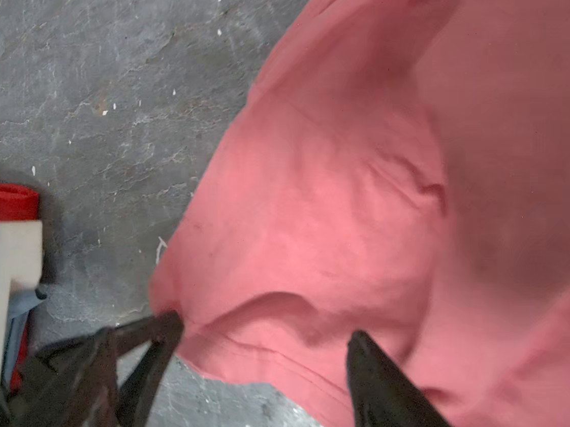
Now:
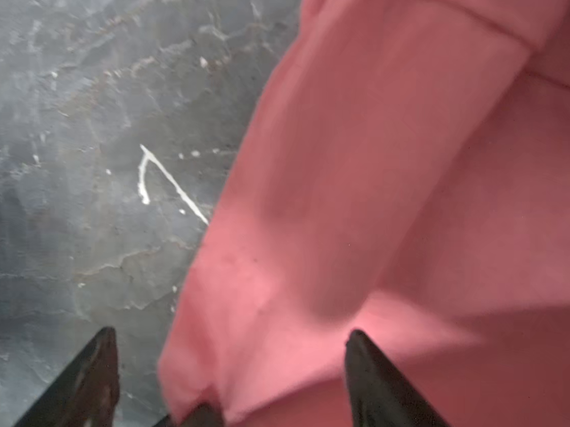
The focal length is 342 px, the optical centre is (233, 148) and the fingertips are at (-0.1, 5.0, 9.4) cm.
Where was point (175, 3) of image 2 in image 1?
[179, 164]
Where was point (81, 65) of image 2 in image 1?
[130, 189]
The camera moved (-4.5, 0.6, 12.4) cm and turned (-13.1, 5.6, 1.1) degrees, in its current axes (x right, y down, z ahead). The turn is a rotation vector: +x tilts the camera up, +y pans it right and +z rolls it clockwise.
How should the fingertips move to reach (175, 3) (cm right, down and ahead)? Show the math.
Same point in image 1: (179, 164)
Lens distortion: small, but non-square pixels can throw off triangulation
Estimated depth ≈ 13.5 cm
Right of the camera ≈ -2.3 cm
Down from the camera ≈ -5.4 cm
From the fingertips = (right, down, depth) - fingertips = (-2.3, -5.4, 13.5) - (-0.1, 5.0, 9.4) = (-2.2, -10.4, 4.1) cm
Between the fingers? no
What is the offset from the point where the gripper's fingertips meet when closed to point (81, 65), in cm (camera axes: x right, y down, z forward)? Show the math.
Same point in image 1: (130, 189)
Lens distortion: small, but non-square pixels can throw off triangulation
Estimated depth ≈ 16.2 cm
Right of the camera ≈ -7.2 cm
Down from the camera ≈ -3.7 cm
From the fingertips = (right, down, depth) - fingertips = (-7.2, -3.7, 16.2) - (-0.1, 5.0, 9.4) = (-7.1, -8.7, 6.8) cm
Between the fingers? no
